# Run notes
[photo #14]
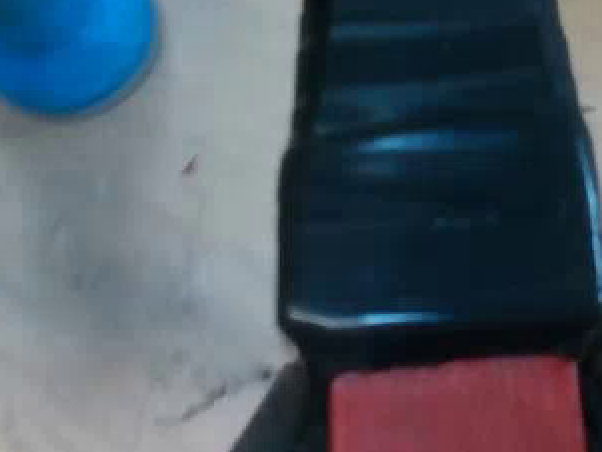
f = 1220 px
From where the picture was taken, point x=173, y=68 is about 33.7 centimeters away.
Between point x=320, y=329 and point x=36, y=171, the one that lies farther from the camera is point x=36, y=171.
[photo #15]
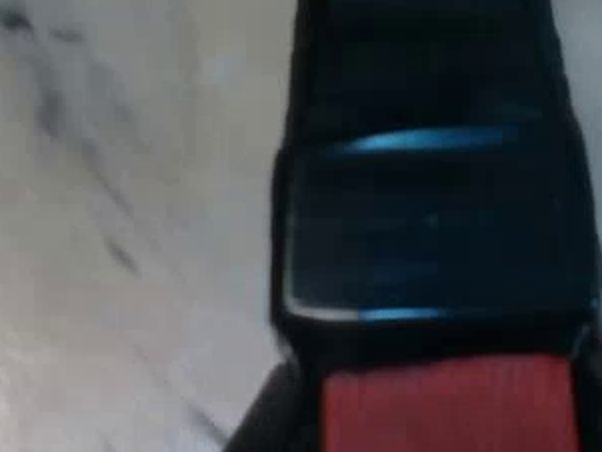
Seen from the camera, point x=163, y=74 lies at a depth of 18.1 centimeters.
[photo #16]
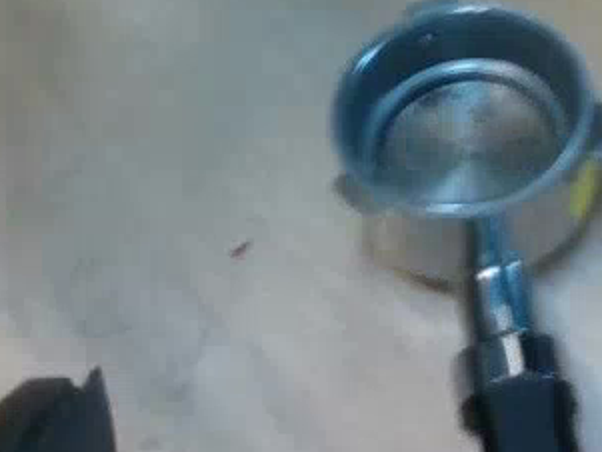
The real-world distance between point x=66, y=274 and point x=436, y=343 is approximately 9.4 centimeters.
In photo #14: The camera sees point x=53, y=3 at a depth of 30.6 centimeters.
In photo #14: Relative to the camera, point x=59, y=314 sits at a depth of 32.4 centimeters.
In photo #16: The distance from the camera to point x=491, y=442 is 24.8 centimeters.
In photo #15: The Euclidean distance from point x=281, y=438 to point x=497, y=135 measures 2.9 centimeters.
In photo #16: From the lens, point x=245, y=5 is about 34.0 centimeters away.
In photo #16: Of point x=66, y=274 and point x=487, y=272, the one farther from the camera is point x=66, y=274.
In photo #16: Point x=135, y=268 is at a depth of 30.9 centimeters.
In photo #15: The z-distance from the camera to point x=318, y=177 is 9.7 centimeters.
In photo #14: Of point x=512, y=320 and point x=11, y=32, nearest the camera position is point x=512, y=320.
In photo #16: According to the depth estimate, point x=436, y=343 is 28.6 centimeters from the camera.
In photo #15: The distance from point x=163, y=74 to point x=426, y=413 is 10.1 centimeters.
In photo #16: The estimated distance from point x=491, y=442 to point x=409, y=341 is 4.4 centimeters.
